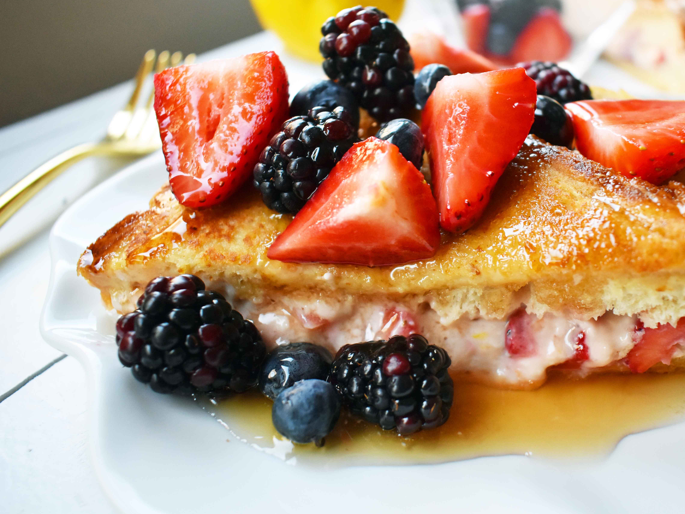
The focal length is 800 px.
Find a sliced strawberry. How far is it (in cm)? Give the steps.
Location: (364, 214)
Opposite edges: (267, 253), (429, 187)
Span in pixels = √((429 − 267)² + (253 − 187)²) = 175 px
Real span ≈ 3.2 cm
Distance from the camera = focal length × real span / span in pixels = 800 × 3.2 / 175 = 14.6 cm
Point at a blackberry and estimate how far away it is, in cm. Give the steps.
Location: (188, 340)
Opposite edges: (121, 318), (261, 363)
Span in pixels = √((261 − 121)² + (363 − 318)²) = 147 px
Real span ≈ 2.6 cm
Distance from the camera = focal length × real span / span in pixels = 800 × 2.6 / 147 = 14.1 cm
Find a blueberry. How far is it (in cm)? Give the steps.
Location: (293, 366)
Opposite edges: (259, 380), (330, 352)
Span in pixels = √((330 − 259)² + (380 − 352)²) = 76 px
Real span ≈ 1.4 cm
Distance from the camera = focal length × real span / span in pixels = 800 × 1.4 / 76 = 14.7 cm
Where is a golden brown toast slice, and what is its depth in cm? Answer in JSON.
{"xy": [480, 273], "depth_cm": 14.9}
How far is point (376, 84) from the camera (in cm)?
17.5
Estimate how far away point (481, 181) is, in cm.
15.0
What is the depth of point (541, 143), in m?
0.171
